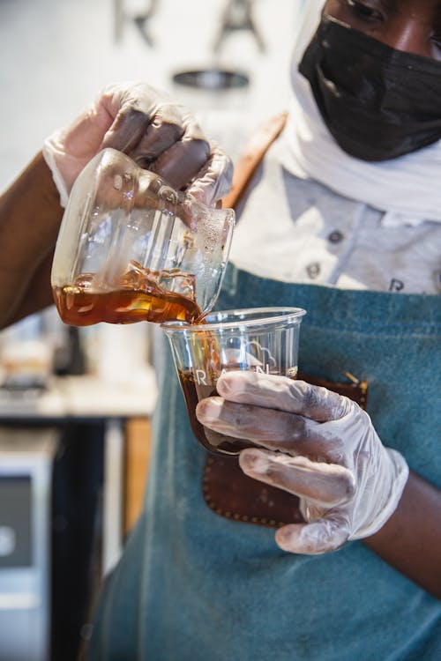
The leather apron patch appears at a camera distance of eighty-five centimetres.
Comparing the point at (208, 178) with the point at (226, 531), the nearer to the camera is the point at (208, 178).
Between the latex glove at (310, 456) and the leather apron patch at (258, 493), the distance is twenty-one centimetres.
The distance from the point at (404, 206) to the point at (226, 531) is thirty-one centimetres.
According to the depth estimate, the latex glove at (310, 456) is sixty-five centimetres from the camera.
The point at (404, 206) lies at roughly eighty-six centimetres from the camera.
